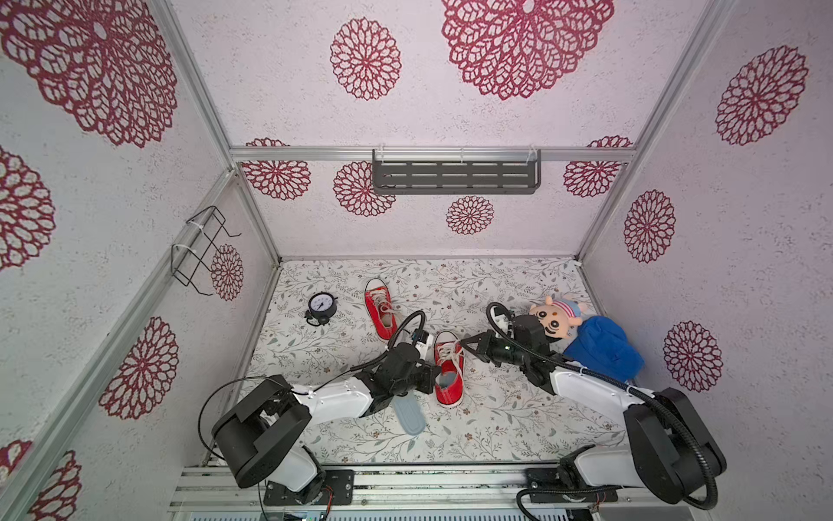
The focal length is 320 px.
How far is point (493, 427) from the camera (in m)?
0.847
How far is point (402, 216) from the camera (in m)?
1.145
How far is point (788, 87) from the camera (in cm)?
58.5
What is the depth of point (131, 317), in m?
0.616
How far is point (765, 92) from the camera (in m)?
0.625
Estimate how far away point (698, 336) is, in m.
0.775
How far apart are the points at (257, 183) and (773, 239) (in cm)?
127.9
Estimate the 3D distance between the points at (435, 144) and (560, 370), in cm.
69.8
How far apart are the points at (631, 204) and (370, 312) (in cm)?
89.2
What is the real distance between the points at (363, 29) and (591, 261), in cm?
107.0
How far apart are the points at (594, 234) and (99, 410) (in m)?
1.416
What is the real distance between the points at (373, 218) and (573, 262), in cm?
78.1
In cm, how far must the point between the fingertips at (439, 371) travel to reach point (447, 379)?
4.9
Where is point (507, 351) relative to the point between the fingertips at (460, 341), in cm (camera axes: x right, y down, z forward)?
9.4, 0.7, -10.5
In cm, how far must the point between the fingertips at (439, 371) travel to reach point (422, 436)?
16.9
